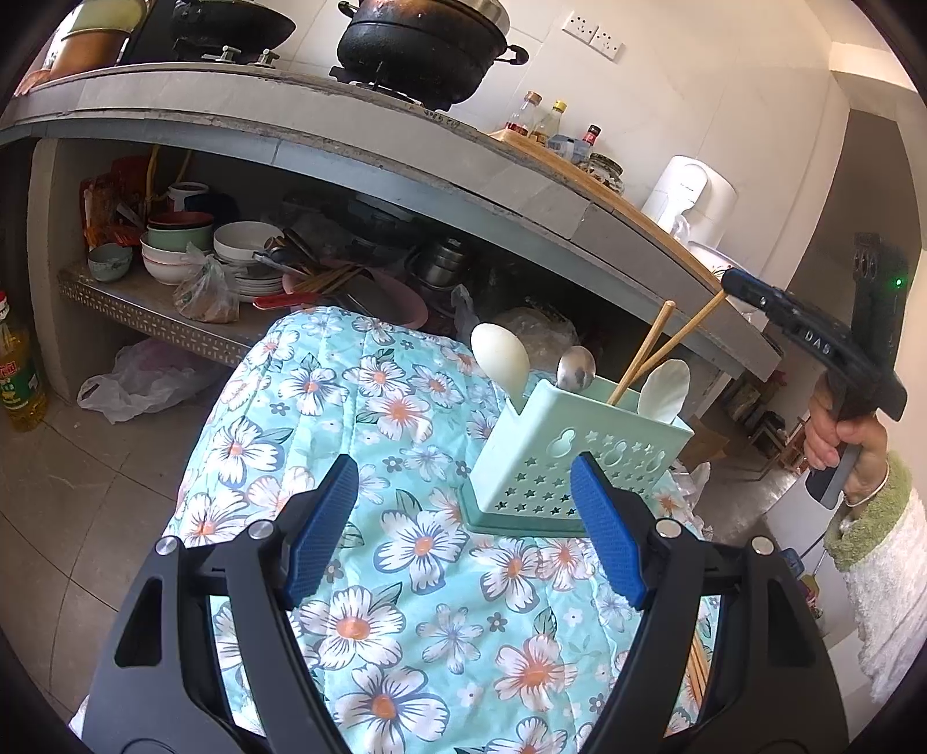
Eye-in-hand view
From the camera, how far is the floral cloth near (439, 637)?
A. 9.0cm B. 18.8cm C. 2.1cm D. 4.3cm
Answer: B. 18.8cm
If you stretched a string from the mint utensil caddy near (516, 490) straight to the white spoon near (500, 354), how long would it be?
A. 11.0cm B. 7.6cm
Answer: A. 11.0cm
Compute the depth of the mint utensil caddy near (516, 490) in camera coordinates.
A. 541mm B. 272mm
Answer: B. 272mm
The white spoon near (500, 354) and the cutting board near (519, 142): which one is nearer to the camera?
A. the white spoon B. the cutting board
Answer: A. the white spoon
